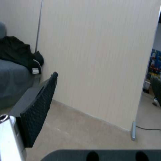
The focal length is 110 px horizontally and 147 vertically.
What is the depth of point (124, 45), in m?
1.155
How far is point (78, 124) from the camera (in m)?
1.062
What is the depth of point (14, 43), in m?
1.205
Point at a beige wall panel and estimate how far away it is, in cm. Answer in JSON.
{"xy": [96, 55], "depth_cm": 120.8}
